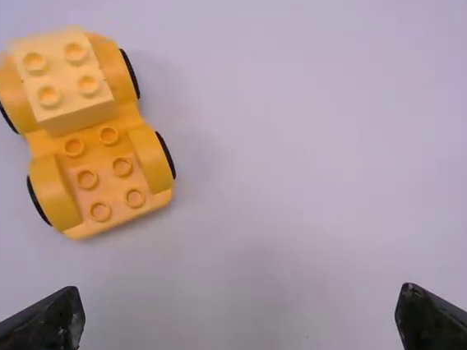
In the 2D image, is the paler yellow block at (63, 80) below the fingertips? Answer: no
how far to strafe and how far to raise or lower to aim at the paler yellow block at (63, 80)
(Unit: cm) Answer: 7.5 cm to the left / 5.4 cm up
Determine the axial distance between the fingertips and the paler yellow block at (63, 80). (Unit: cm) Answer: 7.0 cm
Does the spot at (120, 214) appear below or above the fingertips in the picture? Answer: above
